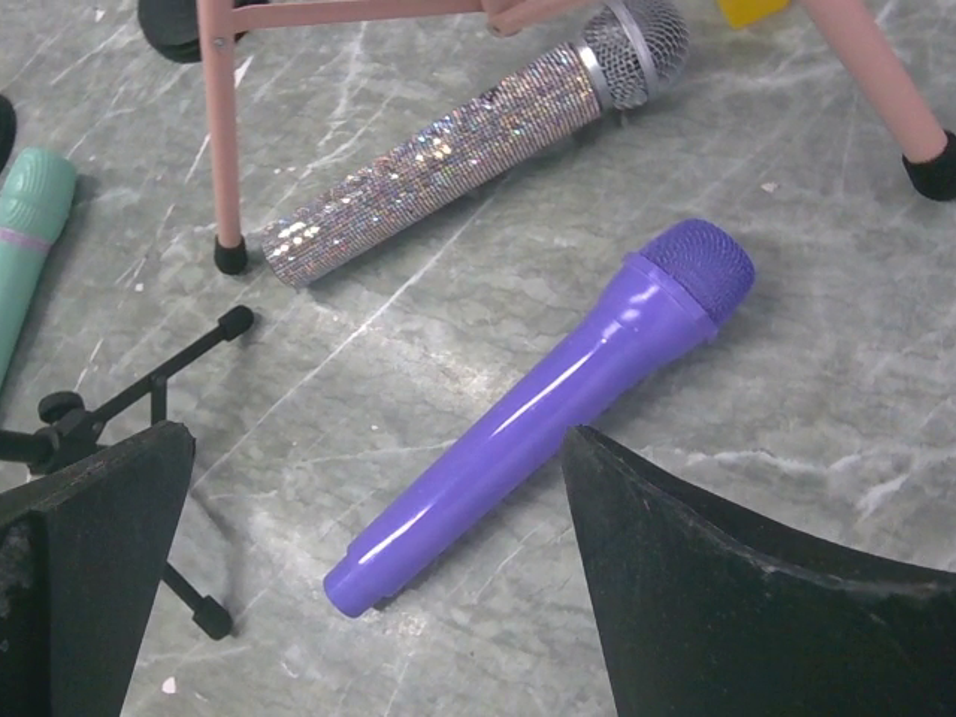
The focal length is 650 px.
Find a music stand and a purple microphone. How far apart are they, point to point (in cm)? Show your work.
Music stand: at (220, 30), depth ~ 26.2 cm
Purple microphone: at (677, 290), depth ~ 25.3 cm
Offset in the image plane ~ 21.0 cm
Depth offset = 26.2 - 25.3 = 0.9 cm
Total distance = sqrt(offset in the image plane**2 + depth offset**2) = sqrt(21.0**2 + 0.9**2) = 21.0 cm
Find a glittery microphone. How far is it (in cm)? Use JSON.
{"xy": [607, 70], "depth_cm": 29.3}
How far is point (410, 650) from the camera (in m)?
0.306
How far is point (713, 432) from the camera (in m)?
0.277
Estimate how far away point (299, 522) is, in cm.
34.5
